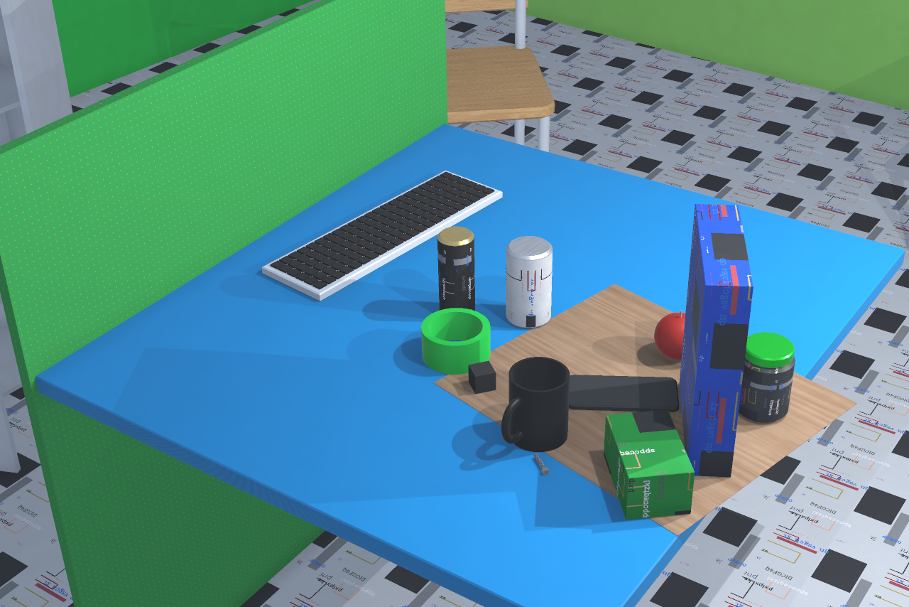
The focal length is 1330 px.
Question: Pixel (534,241) or the mug at (537,409): which one is farther away from the camera?
Answer: It's pixel (534,241).

Question: Is it the case that the keyboard at (380,234) lies farther from the camera than the bolt at (541,465)? True or false?
Answer: true

Question: Quick one: depth of the can at (456,268) in centimeters? No need to be exact.
Answer: Estimated at 190 centimeters.

Question: What is the depth value of pixel (789,361) in centimeters? No need to be exact.
Answer: That's 169 centimeters.

